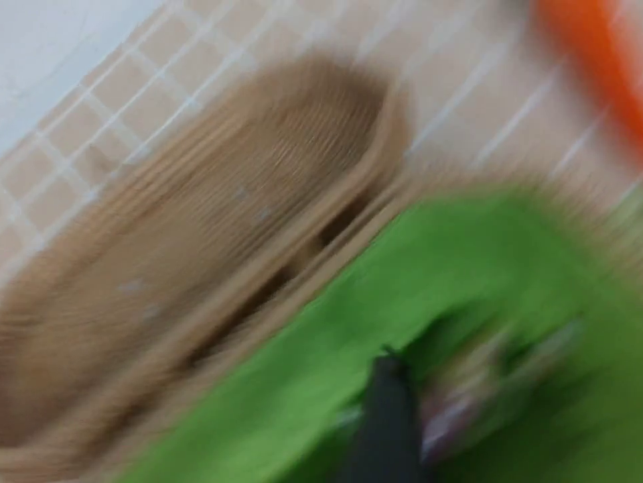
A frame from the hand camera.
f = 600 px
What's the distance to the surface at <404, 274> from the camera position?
Approximately 25.1 centimeters.
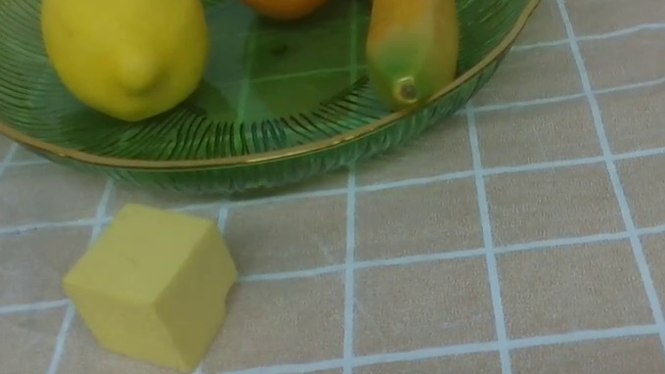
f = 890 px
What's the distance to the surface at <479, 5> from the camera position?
Approximately 38.1 centimeters.
